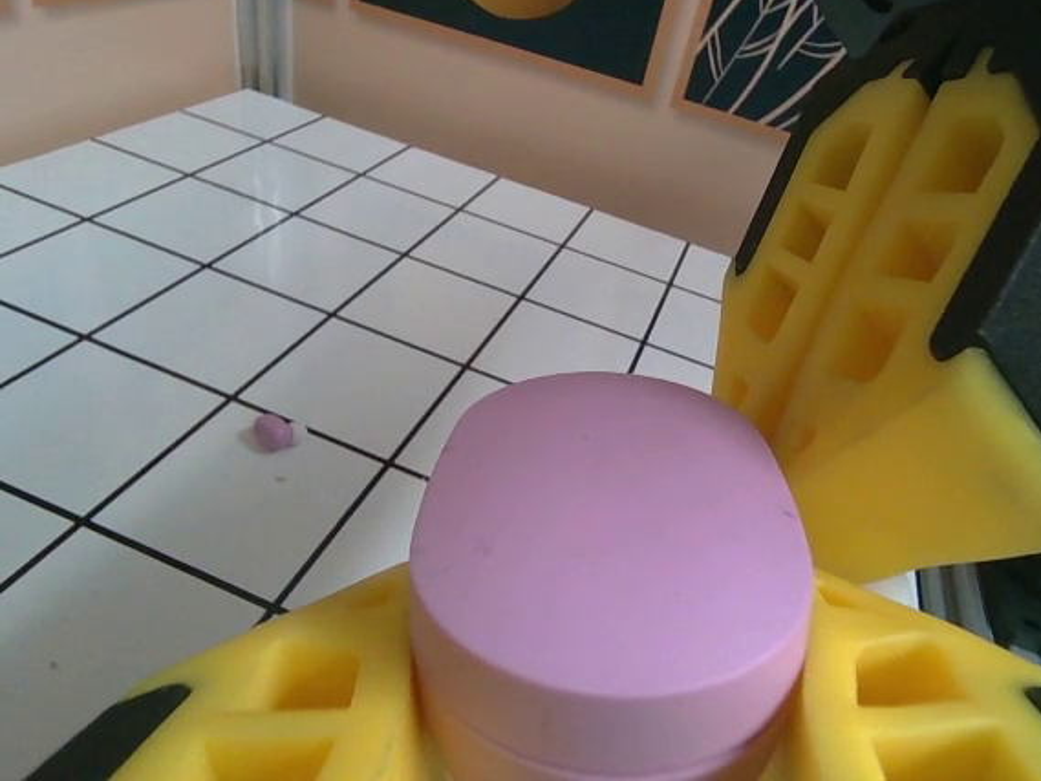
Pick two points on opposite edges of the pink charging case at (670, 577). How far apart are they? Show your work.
True span ≈ 3.8 cm
Edge pixels: (412, 577), (813, 577)
Span in pixels = 813 - 412 = 401 px
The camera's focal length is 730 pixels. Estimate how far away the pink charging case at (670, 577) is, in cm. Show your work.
Depth = focal length × true span / span in pixels = 730 × 3.8 / 401 = 6.9 cm
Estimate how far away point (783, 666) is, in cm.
6.3
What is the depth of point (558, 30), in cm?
69.9
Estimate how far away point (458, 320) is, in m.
0.514
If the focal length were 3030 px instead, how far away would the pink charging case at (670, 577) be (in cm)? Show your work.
Depth = focal length × true span / span in pixels = 3030 × 3.8 / 401 = 28.7 cm
